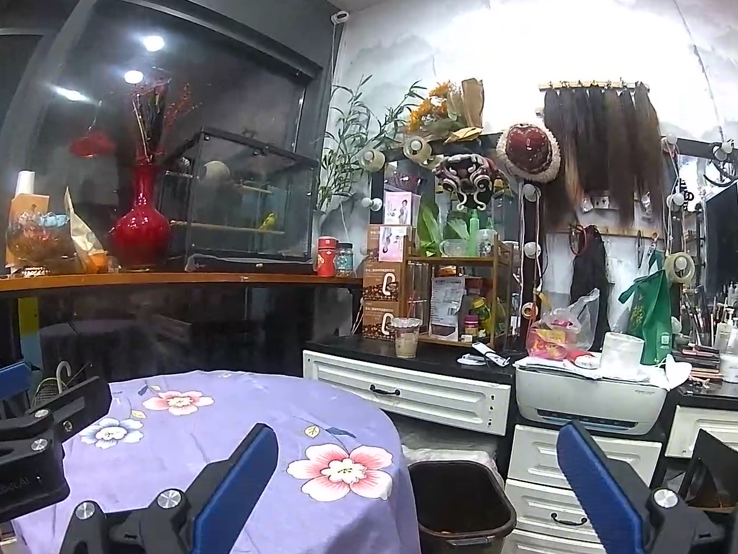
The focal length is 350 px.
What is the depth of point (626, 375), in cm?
73.8
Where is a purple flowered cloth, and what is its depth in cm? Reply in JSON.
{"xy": [325, 550], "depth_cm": 29.5}
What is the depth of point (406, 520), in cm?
46.2
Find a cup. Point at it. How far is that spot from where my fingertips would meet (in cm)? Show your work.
Where the fingertips would meet: pixel (419, 422), depth ≈ 12.9 cm
Cup: pixel (404, 325), depth ≈ 106.4 cm
Ahead = object depth − fingertip depth = 106.4 − 12.9 = 93.5 cm
Right of the fingertips ≈ -3.7 cm
Down from the fingertips ≈ -3.9 cm
Total distance = √(ahead² + right² + down²) = √(93.5² + (-3.7)² + (-3.9)²) = 93.7 cm
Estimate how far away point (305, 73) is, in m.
1.563
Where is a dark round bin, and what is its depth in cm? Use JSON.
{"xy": [467, 515], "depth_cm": 80.3}
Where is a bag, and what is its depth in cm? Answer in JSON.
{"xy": [649, 313], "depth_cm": 90.0}
